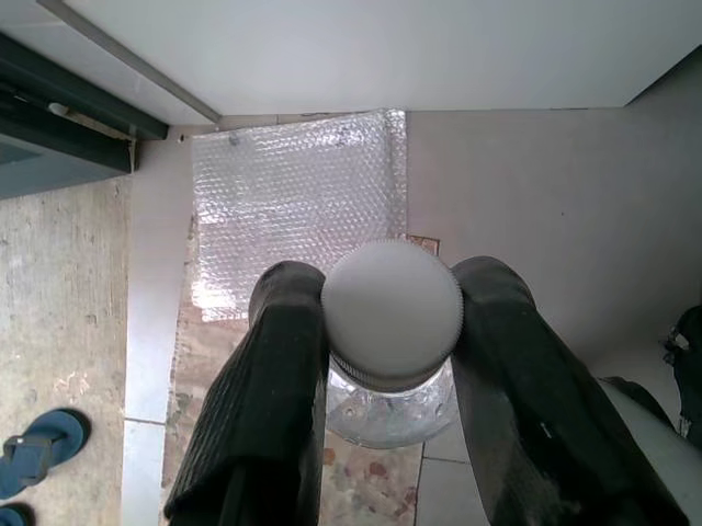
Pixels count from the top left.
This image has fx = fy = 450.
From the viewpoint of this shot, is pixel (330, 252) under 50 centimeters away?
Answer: No.
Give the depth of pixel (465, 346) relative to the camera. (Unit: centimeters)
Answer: Approximately 7.9 centimeters.
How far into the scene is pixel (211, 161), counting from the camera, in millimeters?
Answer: Approximately 677 millimeters.
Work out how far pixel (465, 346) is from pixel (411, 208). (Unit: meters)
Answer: Approximately 0.558 meters.
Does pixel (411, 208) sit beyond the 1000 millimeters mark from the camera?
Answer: No.
